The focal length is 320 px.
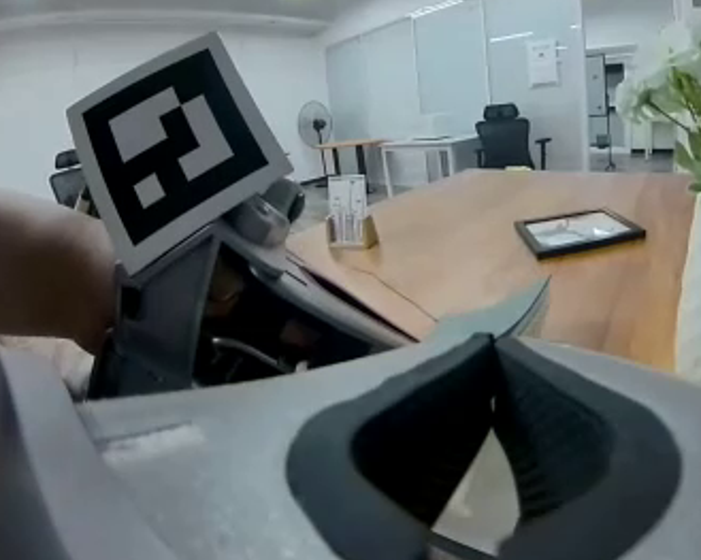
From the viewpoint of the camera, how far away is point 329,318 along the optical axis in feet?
0.45

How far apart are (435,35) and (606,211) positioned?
3.97 metres

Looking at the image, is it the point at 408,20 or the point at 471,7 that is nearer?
the point at 471,7

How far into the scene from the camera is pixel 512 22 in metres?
2.38

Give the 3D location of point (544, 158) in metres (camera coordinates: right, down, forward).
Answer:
(1.597, -0.985, 2.237)

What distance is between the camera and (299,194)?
0.582 ft

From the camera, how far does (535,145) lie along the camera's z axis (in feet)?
8.73

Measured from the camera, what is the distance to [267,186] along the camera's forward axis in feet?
0.37

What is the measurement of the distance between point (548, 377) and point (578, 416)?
1.4 cm

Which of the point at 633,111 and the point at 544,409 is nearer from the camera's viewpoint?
the point at 544,409

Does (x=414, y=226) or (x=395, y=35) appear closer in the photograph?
(x=414, y=226)

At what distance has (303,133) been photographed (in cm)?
527.9

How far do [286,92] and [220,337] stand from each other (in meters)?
5.88

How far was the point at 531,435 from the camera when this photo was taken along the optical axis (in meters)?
0.09

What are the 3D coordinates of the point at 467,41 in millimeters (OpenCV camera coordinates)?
(1169, -2739, 2884)

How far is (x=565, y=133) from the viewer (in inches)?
98.41

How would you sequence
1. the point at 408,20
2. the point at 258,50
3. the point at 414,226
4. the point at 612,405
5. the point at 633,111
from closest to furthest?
the point at 612,405 < the point at 633,111 < the point at 414,226 < the point at 408,20 < the point at 258,50

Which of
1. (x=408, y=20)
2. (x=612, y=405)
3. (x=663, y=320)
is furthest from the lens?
(x=408, y=20)

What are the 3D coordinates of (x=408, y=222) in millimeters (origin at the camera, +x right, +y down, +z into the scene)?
(130, -132, 753)

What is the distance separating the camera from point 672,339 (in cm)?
22.5

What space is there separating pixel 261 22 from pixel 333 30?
121.3 centimetres

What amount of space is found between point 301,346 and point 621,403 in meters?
0.12

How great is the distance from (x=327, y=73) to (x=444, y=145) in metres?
3.60
